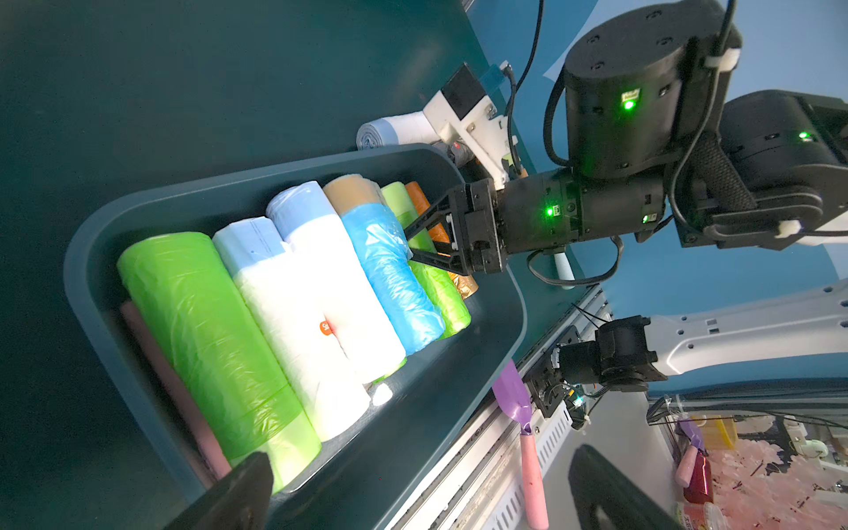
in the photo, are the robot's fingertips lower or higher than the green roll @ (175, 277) The robot's fingertips are lower in the photo.
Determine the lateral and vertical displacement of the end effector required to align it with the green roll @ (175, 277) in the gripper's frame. Aligning the claw with the green roll @ (175, 277) in the gripper's own frame takes 128mm to the left and 21mm up.
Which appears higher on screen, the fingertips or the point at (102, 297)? In the image, the point at (102, 297) appears higher than the fingertips.
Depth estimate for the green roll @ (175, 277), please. From where the picture was taken, the green roll @ (175, 277) is about 157mm away.
